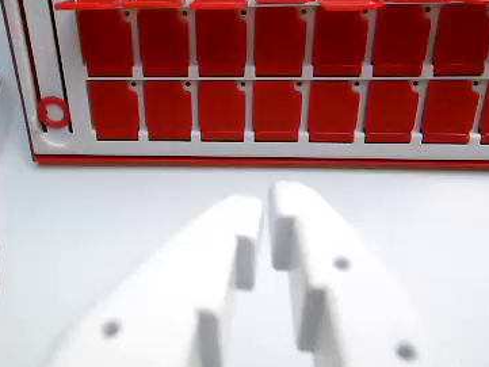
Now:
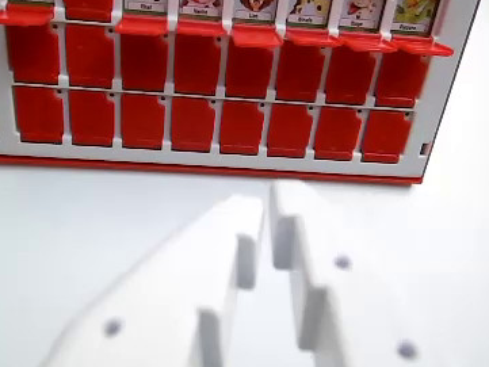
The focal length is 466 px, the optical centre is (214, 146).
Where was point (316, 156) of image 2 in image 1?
[424, 140]
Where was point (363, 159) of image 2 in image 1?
[483, 140]
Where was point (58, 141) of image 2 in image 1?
[135, 137]
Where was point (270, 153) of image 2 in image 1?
[368, 139]
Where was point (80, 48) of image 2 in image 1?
[153, 34]
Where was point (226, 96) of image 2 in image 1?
[315, 76]
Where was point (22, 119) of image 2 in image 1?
[97, 116]
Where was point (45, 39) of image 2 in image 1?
[117, 29]
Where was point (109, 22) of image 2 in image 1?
[182, 3]
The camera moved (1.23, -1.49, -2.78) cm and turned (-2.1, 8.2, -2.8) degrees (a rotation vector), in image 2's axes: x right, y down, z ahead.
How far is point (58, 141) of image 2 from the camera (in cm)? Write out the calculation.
Match in image 1: (135, 137)
Lens distortion: small
Without the rotation = (135, 137) rotated by (2.1, -8.2, 2.8) degrees = (65, 114)
Parallax in y = 114 - 141 = -27 px
Pixels from centre = 114 - 146 = -32 px
Depth = (focal length * move down - pixels from centre * move ahead) / parallax = (466 * (-1.49) - (-32) * (-2.78)) / (-27) = (-694.34 - 88.96) / (-27) = -783.3 / (-27) = 29.0 cm
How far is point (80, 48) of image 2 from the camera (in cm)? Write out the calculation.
Match in image 1: (153, 34)
Lens distortion: small
Without the rotation = (153, 34) rotated by (2.1, -8.2, 2.8) degrees = (89, 8)
Parallax in y = 8 - 48 = -40 px
Pixels from centre = 8 - 146 = -138 px
Depth = (focal length * move down - pixels from centre * move ahead) / parallax = (466 * (-1.49) - (-138) * (-2.78)) / (-40) = (-694.34 - 383.64) / (-40) = -1077.98 / (-40) = 26.9 cm
